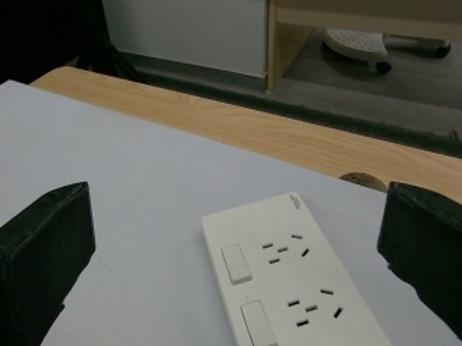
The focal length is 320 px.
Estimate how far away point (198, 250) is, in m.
0.261
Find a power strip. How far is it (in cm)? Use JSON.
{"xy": [293, 302], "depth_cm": 19.9}
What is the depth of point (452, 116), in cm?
126.1
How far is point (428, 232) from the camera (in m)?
0.076
